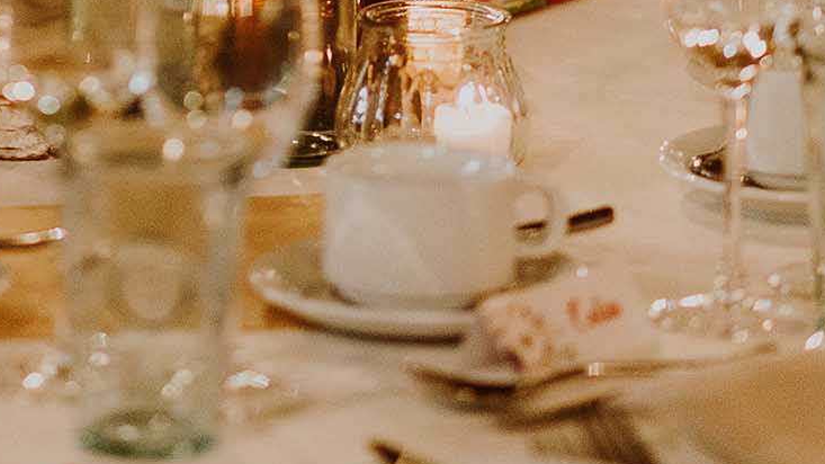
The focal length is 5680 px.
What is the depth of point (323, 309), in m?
2.445
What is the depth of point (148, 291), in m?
2.331
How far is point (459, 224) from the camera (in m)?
2.450
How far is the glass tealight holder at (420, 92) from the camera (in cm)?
262.9
